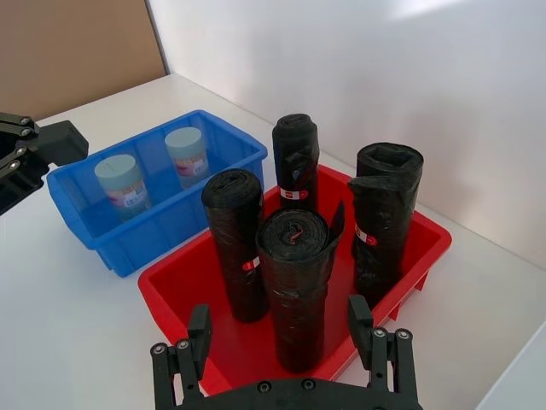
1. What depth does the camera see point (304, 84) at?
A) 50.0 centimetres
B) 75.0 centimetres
A
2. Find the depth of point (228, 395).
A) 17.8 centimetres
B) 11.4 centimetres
B
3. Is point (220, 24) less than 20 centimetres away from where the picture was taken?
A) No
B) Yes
A
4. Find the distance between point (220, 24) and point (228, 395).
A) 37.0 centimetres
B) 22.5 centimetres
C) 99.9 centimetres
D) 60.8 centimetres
D
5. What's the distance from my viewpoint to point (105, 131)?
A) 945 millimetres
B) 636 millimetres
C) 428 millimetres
B
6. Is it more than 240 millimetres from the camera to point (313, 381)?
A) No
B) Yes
A
